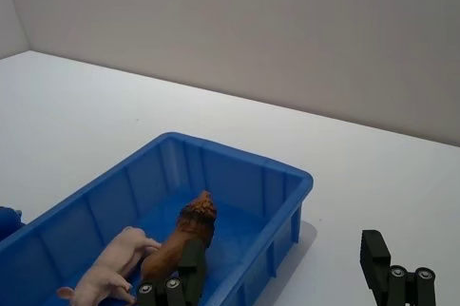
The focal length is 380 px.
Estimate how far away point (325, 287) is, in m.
0.330
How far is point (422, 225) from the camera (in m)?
0.390
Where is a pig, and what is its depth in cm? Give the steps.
Location: (104, 281)
Endpoints: (95, 262), (133, 303)
Size in the image = sqrt((133 - 95)**2 + (303 - 262)**2) = 56 px
Physical size ~ 4.6 cm
Distance from the camera = focal length * physical size / size in the image = 380 * 4.6 / 56 = 31.2 cm
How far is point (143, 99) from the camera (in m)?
0.627
